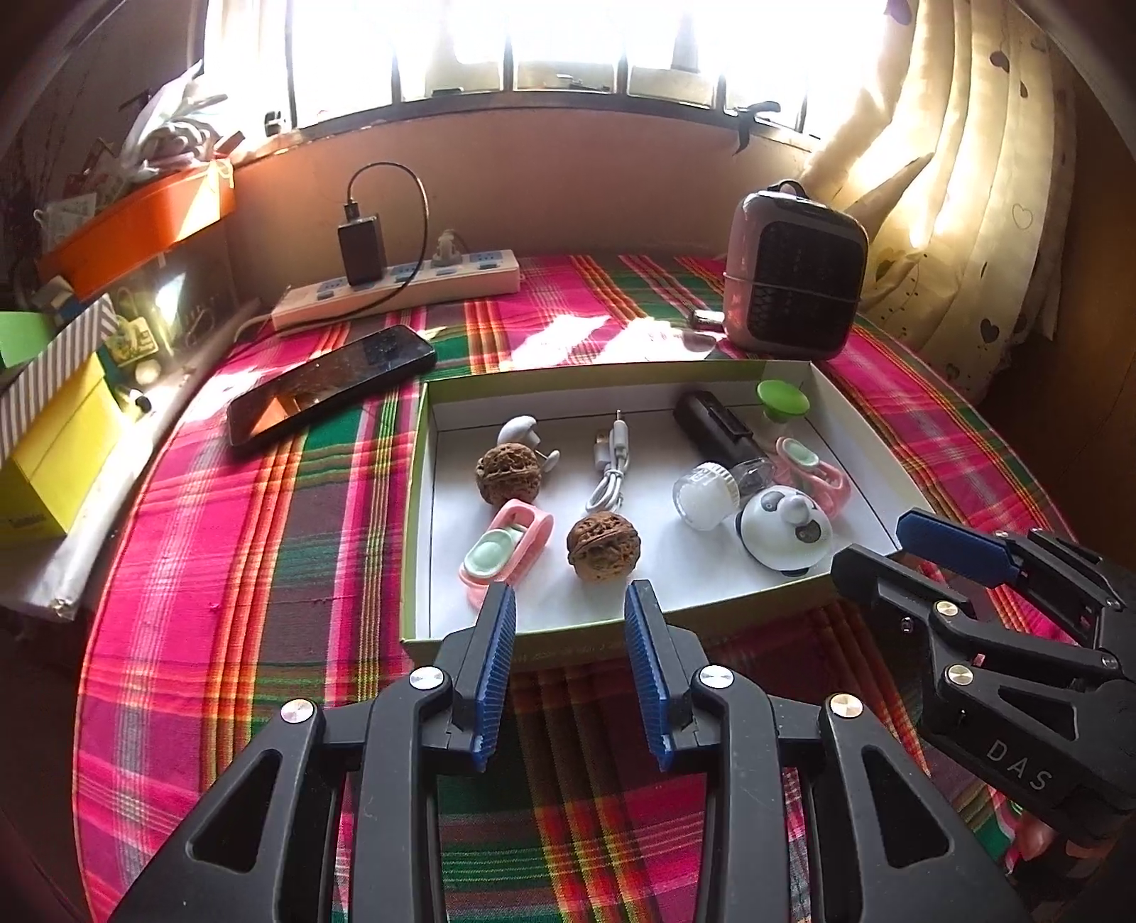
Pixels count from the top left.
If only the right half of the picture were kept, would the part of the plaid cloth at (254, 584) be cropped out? Yes
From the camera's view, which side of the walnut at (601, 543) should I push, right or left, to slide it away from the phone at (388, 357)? Left
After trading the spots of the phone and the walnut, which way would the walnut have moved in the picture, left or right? Left
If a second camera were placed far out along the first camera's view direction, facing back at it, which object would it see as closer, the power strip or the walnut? The power strip
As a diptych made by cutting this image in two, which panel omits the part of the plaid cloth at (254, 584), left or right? Right
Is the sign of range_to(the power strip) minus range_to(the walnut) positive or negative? Positive
